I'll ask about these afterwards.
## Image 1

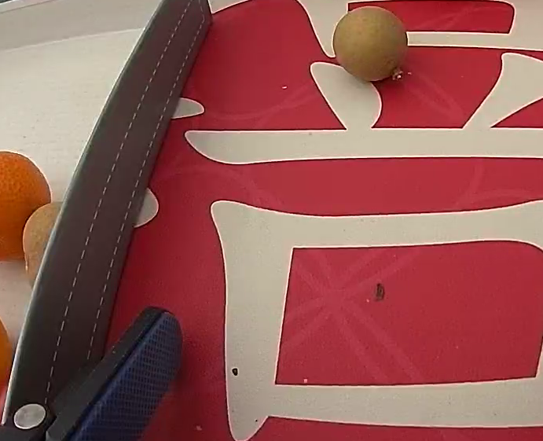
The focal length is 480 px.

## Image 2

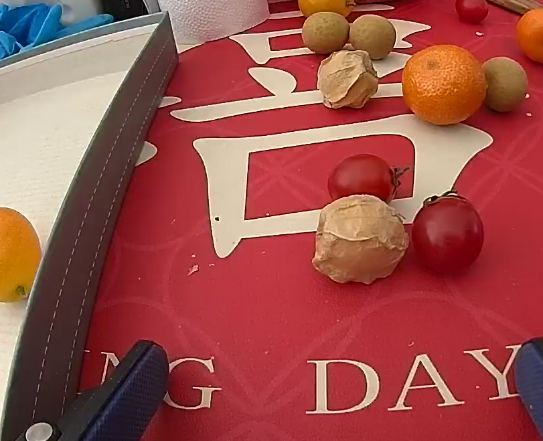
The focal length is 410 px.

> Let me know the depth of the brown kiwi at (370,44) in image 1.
14.3 cm
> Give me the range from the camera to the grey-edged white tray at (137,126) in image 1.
14.4 cm
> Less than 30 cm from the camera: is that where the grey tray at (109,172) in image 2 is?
yes
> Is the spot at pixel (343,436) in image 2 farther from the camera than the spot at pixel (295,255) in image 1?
no
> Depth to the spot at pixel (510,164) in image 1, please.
13.1 cm
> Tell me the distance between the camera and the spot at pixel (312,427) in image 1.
10.7 cm
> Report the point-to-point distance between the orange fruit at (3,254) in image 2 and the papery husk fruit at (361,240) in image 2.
12.4 cm
